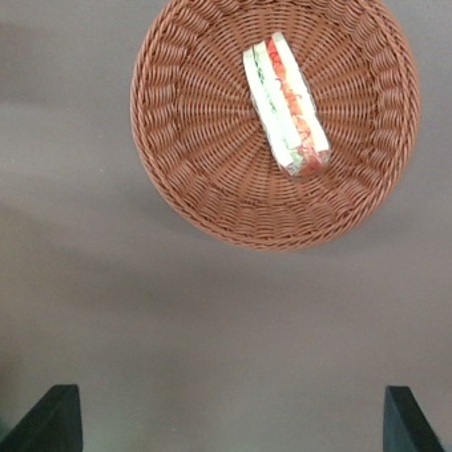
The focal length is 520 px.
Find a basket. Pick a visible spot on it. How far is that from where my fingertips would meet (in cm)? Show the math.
Where the fingertips would meet: pixel (236, 394), depth ≈ 16.3 cm
Basket: pixel (210, 165), depth ≈ 58.1 cm
Ahead = object depth - fingertip depth = 58.1 - 16.3 = 41.8 cm
Right of the fingertips ≈ -6.0 cm
Down from the fingertips ≈ -12.4 cm
Straight-line distance = √(ahead² + right² + down²) = √(41.8² + (-6.0)² + (-12.4)²) = 44.0 cm
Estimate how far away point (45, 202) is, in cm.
60.8
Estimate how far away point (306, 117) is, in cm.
47.1
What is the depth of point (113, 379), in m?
0.668
